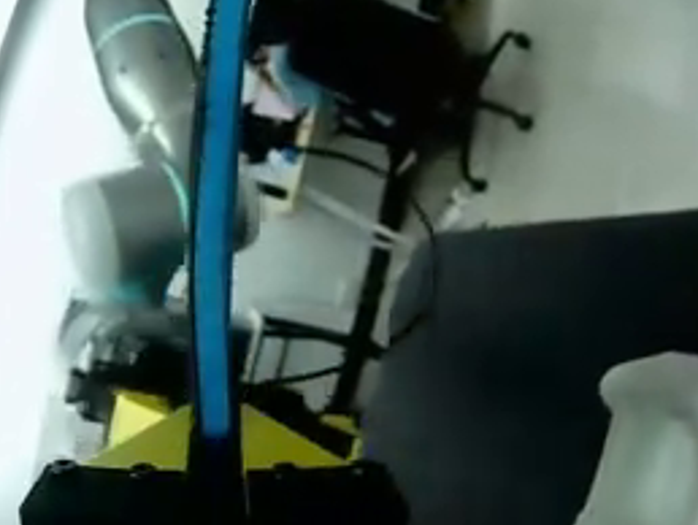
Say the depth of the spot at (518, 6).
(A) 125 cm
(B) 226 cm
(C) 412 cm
(B) 226 cm
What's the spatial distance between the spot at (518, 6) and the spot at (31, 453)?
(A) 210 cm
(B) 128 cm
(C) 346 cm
(C) 346 cm
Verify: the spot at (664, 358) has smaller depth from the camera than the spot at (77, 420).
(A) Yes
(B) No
(A) Yes
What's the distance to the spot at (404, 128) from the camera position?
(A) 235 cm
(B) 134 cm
(A) 235 cm
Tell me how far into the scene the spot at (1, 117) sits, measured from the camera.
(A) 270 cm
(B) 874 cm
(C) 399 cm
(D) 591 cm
(A) 270 cm
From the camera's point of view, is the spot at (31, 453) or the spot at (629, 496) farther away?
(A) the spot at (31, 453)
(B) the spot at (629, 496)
(A) the spot at (31, 453)
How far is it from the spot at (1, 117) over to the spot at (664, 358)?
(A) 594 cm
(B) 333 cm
(B) 333 cm
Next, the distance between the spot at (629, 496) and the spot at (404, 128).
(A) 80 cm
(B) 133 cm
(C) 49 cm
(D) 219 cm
(D) 219 cm
